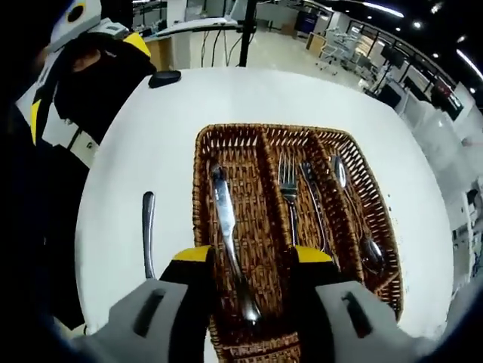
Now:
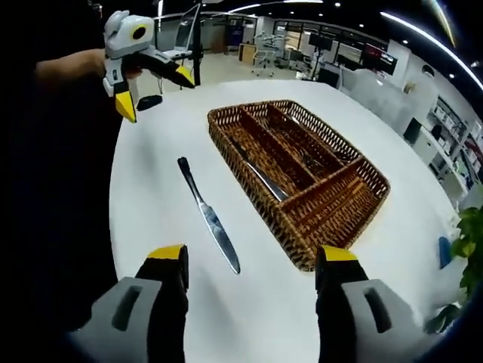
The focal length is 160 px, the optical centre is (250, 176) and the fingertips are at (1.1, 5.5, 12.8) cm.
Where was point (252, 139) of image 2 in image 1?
[259, 193]
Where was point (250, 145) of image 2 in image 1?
[249, 206]
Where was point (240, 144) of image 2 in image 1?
[235, 199]
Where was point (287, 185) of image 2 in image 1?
[269, 297]
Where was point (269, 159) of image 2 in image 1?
[266, 244]
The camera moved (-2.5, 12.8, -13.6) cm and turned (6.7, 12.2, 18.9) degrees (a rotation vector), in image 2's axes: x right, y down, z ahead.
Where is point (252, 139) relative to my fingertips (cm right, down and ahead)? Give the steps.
Same point in image 1: (259, 193)
Lens distortion: small
With the camera's turn undone = (259, 193) rotated by (-6.7, -12.2, -18.9) degrees = (233, 214)
Parallax in y = 214 - 139 = 75 px
Pixels from centre = 214 - 176 = 38 px
Depth = (focal length · move down - pixels from centre · move ahead) / parallax = (160 · 12.8 - 38 · (-13.6)) / 75 = (2048 - (-516.8)) / 75 = 2564.8 / 75 = 34.2 cm
Right of the camera = (x - centre x) · depth / focal length = (252 - 250) · 34.2 / 160 = 0.4 cm
Down from the camera = (y - centre y) · depth / focal length = (139 - 176) · 34.2 / 160 = -7.9 cm
Offset = (right, down, depth) - fingertips = (0.4, -7.9, 34.2) - (1.1, 5.5, 12.8) = (-0.7, -13.4, 21.4) cm
Would the fingertips close on that exact spot? no
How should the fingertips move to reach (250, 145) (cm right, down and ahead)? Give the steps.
Same point in image 1: (249, 206)
Lens distortion: small
With the camera's turn undone = (249, 206) rotated by (-6.7, -12.2, -18.9) degrees = (228, 231)
Parallax in y = 231 - 145 = 86 px
Pixels from centre = 231 - 176 = 55 px
Depth = (focal length · move down - pixels from centre · move ahead) / parallax = (160 · 12.8 - 55 · (-13.6)) / 86 = (2048 - (-748)) / 86 = 2796 / 86 = 32.5 cm
Right of the camera = (x - centre x) · depth / focal length = (250 - 250) · 32.5 / 160 = 0.0 cm
Down from the camera = (y - centre y) · depth / focal length = (145 - 176) · 32.5 / 160 = -6.3 cm
Offset = (right, down, depth) - fingertips = (0.0, -6.3, 32.5) - (1.1, 5.5, 12.8) = (-1.1, -11.8, 19.7) cm
Would the fingertips close on that exact spot? no
